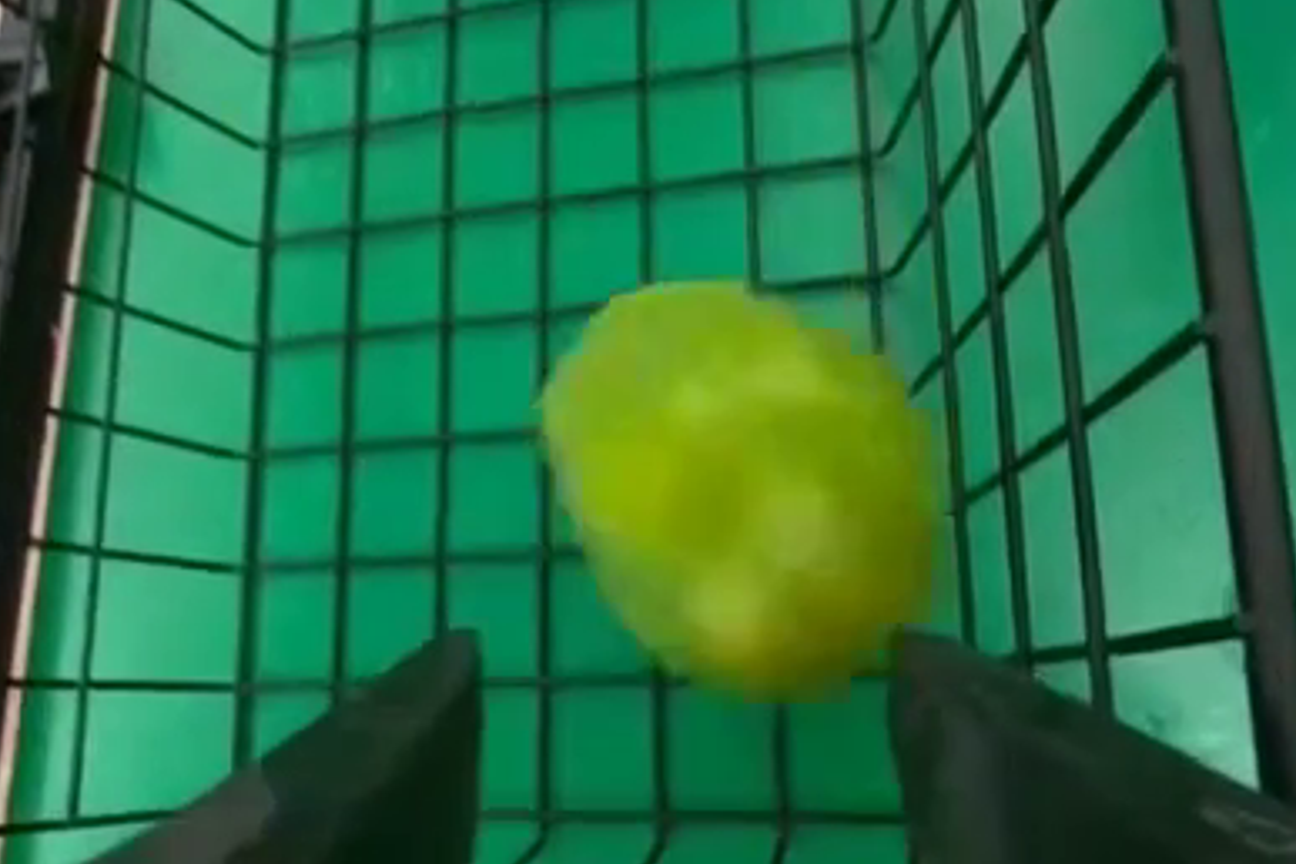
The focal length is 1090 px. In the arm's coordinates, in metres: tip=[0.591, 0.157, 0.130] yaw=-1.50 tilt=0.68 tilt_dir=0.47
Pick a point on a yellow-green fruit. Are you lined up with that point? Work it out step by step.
Yellow-green fruit: at (741, 447)
Where the gripper would land, going straight down: (821, 731)
Gap right in the picture ≈ 0.005 m, ignoring height (the point only appears left of the landing spot because of the viewpoint)
Gap up in the picture ≈ 0.026 m
Picture right, in the arm's axes = (cos(yaw), sin(yaw)) = (cos(-1.50), sin(-1.50)) = (0.071, -0.997)
Picture up, in the arm's axes = (-sin(yaw), cos(yaw)) = (0.997, 0.071)
Move = gap right * picture right + gap up * picture up = 0.005 * (0.071, -0.997) + 0.026 * (0.997, 0.071) = (0.026, -0.003) m
Goal = tip + move = (0.591, 0.157) + (0.026, -0.003) = (0.617, 0.154) m
Length of the move = sqrt(0.026^2 + (-0.003)^2) = 0.026 m
Lined up (within 0.02 m)? 0.026 >= 0.02, so no
